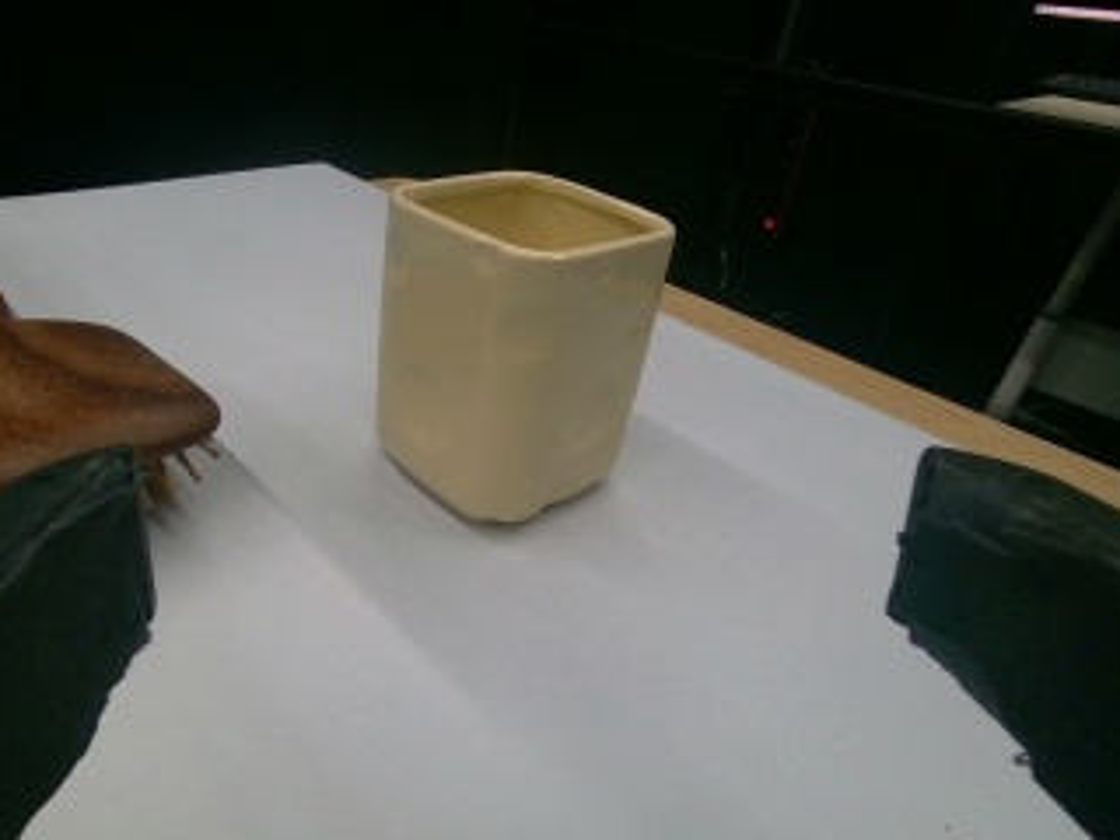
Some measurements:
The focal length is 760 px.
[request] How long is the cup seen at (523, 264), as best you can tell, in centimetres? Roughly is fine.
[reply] 14 centimetres.
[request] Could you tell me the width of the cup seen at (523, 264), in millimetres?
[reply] 97 millimetres.
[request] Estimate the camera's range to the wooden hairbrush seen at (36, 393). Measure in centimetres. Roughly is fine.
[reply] 25 centimetres.
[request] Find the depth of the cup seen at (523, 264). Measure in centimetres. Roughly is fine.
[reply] 22 centimetres.
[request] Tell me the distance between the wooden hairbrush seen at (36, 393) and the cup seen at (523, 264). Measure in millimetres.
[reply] 162 millimetres.
